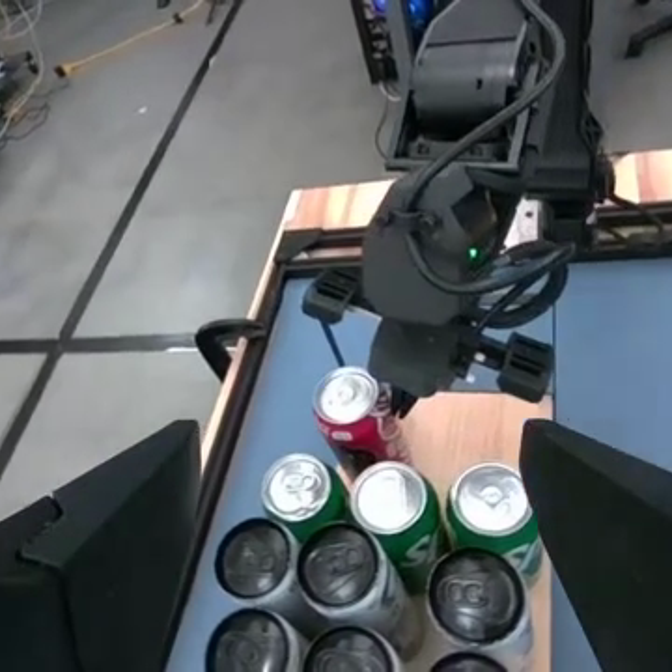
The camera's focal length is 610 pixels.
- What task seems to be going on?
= Sorting or arranging drink cans.
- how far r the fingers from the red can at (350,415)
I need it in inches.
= 15.1
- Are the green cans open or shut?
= The green cans are shut.
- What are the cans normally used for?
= They are used to hold drinks.
